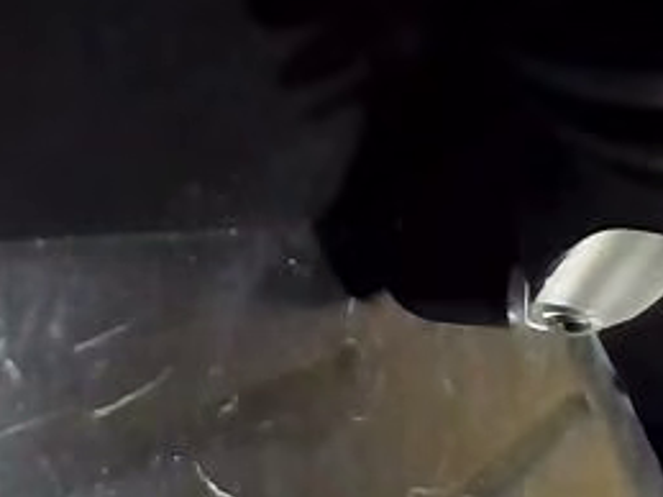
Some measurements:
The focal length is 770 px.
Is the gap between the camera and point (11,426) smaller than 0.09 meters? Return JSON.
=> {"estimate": true}
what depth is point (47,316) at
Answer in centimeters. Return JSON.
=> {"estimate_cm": 7.4}
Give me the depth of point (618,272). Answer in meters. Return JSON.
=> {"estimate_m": 0.079}
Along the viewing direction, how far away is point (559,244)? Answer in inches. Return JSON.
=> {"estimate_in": 3.3}
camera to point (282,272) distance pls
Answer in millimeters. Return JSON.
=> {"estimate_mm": 102}
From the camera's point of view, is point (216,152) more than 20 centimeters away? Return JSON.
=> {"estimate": false}
